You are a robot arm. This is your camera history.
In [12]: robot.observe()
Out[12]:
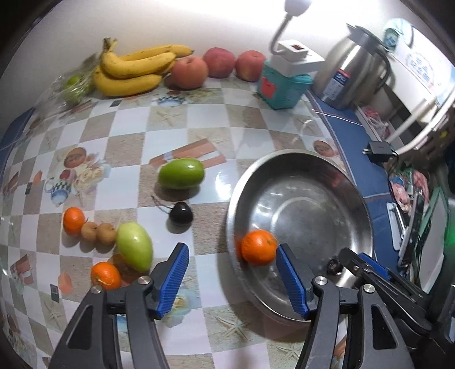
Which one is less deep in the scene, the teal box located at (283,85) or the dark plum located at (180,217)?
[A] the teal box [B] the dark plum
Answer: B
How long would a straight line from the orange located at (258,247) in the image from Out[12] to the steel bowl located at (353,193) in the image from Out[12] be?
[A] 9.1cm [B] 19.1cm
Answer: B
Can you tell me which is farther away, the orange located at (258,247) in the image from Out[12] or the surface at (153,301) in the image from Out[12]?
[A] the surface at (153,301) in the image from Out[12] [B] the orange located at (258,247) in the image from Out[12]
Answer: B
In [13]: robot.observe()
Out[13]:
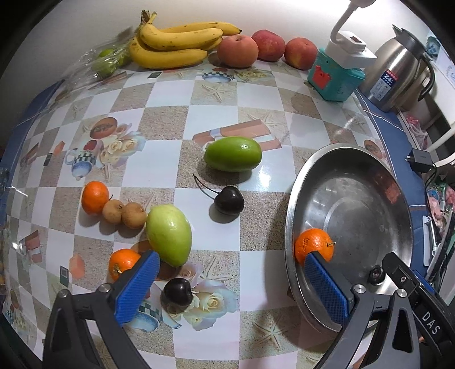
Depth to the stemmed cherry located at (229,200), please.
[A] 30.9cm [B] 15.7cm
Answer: B
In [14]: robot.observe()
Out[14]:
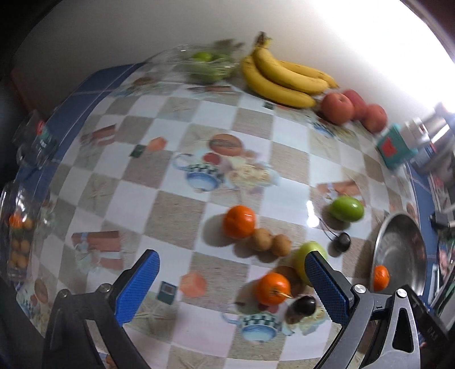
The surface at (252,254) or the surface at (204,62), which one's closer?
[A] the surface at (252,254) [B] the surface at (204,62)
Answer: A
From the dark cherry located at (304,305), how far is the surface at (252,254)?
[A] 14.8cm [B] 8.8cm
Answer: B
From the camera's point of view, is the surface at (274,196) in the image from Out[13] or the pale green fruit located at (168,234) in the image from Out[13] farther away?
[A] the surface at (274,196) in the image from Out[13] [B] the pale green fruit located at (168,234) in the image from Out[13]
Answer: A
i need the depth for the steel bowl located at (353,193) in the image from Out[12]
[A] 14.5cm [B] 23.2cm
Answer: B
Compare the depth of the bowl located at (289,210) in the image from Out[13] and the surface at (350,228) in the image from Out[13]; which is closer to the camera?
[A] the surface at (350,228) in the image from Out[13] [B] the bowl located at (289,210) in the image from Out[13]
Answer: B
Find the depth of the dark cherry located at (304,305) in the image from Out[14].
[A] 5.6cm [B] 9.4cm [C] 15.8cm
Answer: C
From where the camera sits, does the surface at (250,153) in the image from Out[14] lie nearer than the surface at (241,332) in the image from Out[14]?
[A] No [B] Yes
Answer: A
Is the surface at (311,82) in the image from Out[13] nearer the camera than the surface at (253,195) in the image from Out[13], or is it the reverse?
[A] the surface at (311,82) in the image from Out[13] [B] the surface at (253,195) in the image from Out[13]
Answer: B
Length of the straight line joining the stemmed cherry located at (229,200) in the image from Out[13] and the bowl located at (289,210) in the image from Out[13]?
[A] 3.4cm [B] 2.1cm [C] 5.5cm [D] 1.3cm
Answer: C
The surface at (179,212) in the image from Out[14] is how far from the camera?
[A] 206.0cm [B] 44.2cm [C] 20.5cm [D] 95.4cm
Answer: C
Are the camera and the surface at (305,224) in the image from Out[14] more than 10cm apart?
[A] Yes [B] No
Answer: A
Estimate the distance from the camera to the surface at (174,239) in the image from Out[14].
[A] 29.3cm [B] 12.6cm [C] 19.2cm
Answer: C
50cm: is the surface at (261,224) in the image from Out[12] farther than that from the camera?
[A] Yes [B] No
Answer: B
